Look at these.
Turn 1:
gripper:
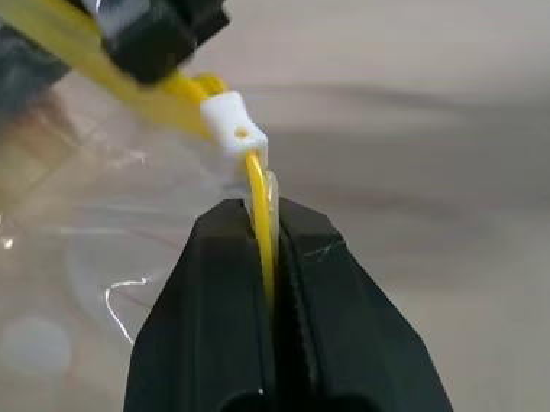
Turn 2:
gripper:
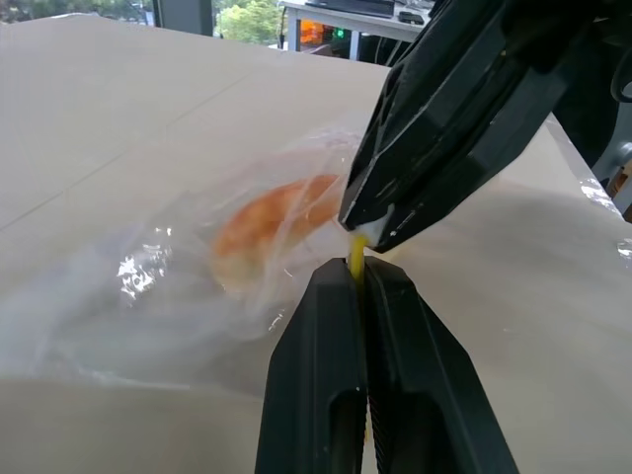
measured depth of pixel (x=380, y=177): 0.078 m.
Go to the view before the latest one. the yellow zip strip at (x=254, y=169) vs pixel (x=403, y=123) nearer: The yellow zip strip at (x=254, y=169).
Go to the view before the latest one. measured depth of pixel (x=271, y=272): 0.078 m.
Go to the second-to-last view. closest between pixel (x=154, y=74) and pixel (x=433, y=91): Pixel (x=154, y=74).
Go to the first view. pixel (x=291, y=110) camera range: 0.225 m.
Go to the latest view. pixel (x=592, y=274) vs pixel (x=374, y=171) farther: Pixel (x=592, y=274).
